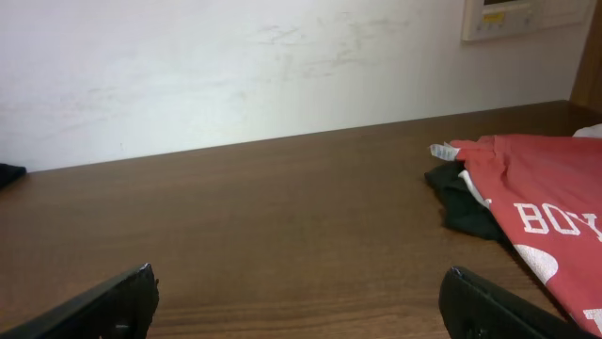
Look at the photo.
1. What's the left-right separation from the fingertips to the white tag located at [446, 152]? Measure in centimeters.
Should be 21.6 cm right.
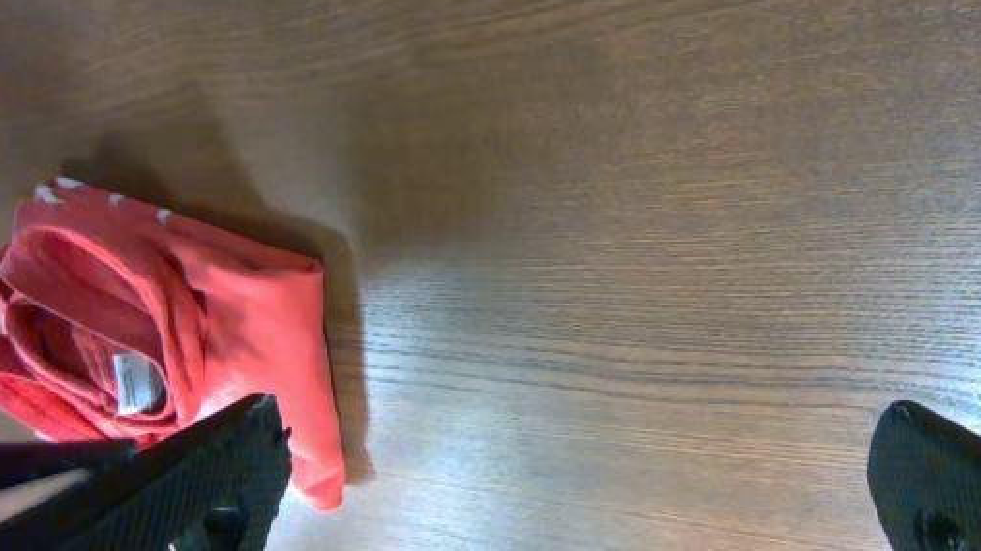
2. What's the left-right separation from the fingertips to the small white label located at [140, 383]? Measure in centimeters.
Should be 24.6 cm left.
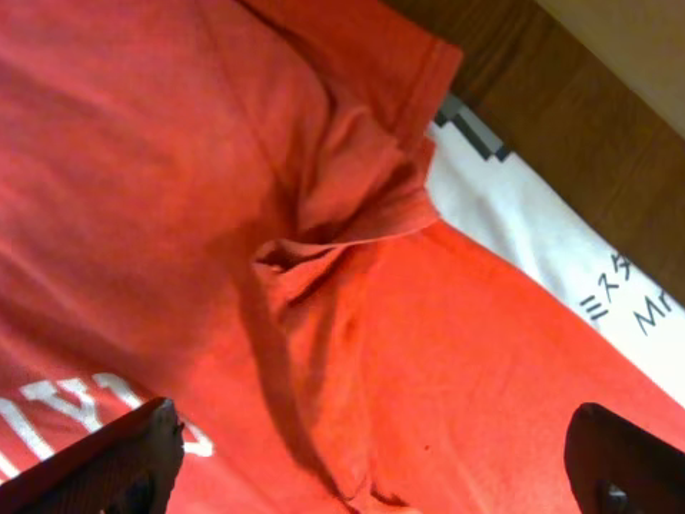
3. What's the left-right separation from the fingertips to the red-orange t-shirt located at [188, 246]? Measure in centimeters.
Should be 7.5 cm left.
